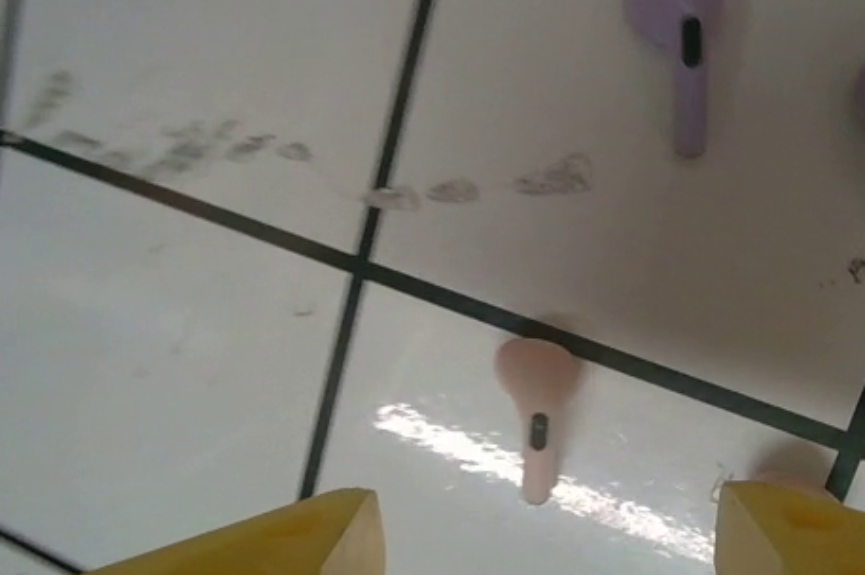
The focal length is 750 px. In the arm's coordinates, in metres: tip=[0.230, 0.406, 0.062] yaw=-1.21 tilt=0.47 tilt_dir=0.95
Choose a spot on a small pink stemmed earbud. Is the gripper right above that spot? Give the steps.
Small pink stemmed earbud: pixel (536, 420)
Spot straight below the gripper: (619, 407)
Offset right in the picture ≈ -0.013 m
Offset up in the picture ≈ 0.000 m
Picture right, in the arm's axes = (cos(yaw), sin(yaw)) = (cos(-1.21), sin(-1.21)) = (0.353, -0.936)
Picture up, in the arm's axes = (-sin(yaw), cos(yaw)) = (0.936, 0.353)
Move = offset right × picture right + offset up × picture up = -0.013 × (0.353, -0.936) + 0.000 × (0.936, 0.353) = (-0.005, 0.012) m
Goal = tip + move = (0.230, 0.406) + (-0.005, 0.012) = (0.225, 0.418) m
Length of the move = √((-0.005)² + 0.012²) = 0.013 m
Lined up (within 0.02 m)? 0.013 < 0.02, so yes
